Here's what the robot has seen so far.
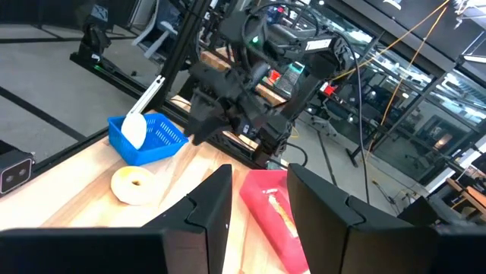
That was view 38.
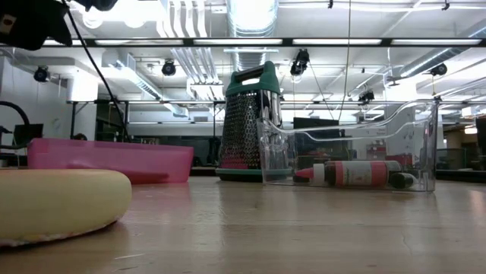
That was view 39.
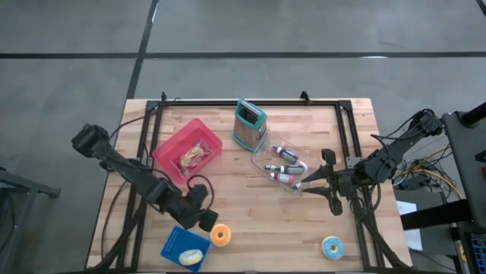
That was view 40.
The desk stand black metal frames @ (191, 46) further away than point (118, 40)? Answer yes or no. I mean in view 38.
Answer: no
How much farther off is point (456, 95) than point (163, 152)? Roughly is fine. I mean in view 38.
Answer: 10 ft
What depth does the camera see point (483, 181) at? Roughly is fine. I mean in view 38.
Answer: 11 ft
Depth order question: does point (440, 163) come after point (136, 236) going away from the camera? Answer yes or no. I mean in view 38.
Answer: yes
